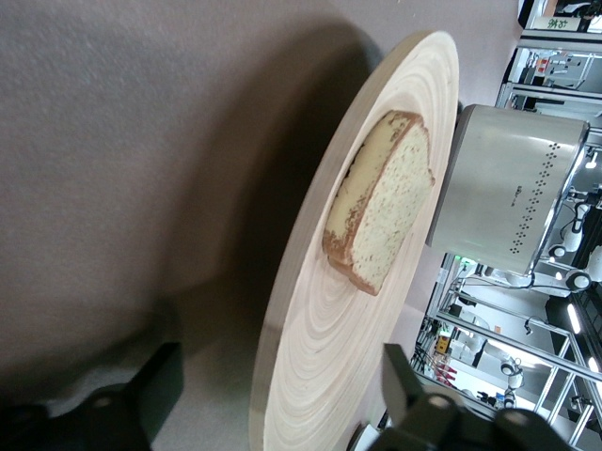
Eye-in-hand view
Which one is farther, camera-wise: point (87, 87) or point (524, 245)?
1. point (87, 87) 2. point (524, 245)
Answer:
2
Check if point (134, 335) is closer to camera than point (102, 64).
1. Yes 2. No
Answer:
2
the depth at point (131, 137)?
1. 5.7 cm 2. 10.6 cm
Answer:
2
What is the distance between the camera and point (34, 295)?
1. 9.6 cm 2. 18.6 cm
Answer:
1
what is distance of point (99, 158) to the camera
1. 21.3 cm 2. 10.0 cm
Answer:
2
